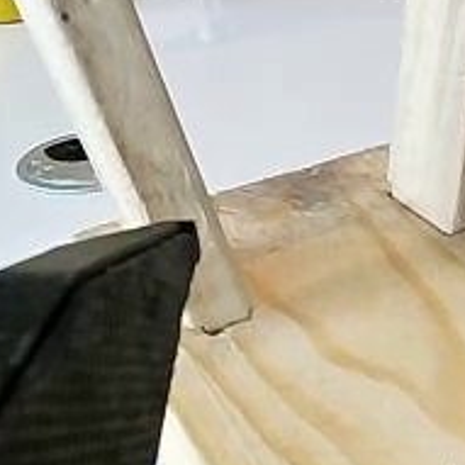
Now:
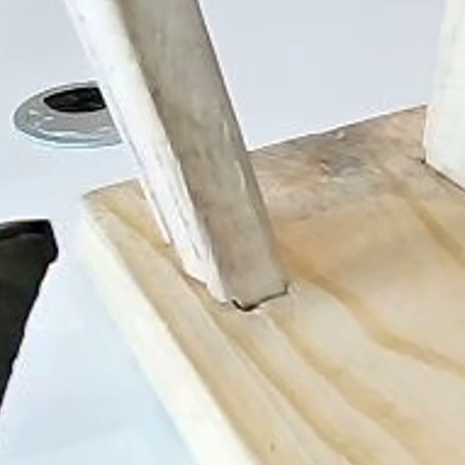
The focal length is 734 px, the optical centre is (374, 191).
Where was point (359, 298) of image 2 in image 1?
[315, 321]
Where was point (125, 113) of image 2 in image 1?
[99, 163]
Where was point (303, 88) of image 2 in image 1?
[287, 129]
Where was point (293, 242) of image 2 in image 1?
[261, 272]
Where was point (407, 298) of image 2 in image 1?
[359, 320]
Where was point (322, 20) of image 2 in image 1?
[309, 63]
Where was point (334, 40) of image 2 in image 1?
[320, 81]
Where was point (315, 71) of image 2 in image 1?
[299, 112]
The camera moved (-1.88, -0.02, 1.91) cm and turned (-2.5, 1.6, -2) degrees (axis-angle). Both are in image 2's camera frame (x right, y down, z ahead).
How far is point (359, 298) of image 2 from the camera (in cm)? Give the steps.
In image 1: (315, 321)
Lens distortion: small
Without the rotation = (315, 321) rotated by (2.5, -1.6, 2) degrees = (291, 286)
Parallax in x = 291 - 359 = -68 px
Pixels from centre = 291 - 374 = -83 px
Depth = (focal length · move right - pixels from centre · move ahead) / parallax = (734 · (-1.88) - (-83) · 1.91) / (-68) = (-1379.92 - (-158.53)) / (-68) = -1221.39 / (-68) = 18.0 cm
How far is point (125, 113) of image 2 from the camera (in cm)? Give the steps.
In image 1: (99, 163)
Lens distortion: small
Without the rotation = (99, 163) rotated by (2.5, -1.6, 2) degrees = (76, 120)
Parallax in x = 76 - 125 = -49 px
Pixels from centre = 76 - 374 = -298 px
Depth = (focal length · move right - pixels from centre · move ahead) / parallax = (734 · (-1.88) - (-298) · 1.91) / (-49) = (-1379.92 - (-569.18)) / (-49) = -810.74 / (-49) = 16.5 cm
